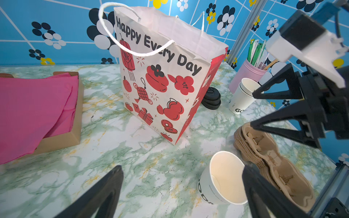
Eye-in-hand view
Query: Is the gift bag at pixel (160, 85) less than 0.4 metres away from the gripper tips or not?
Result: yes
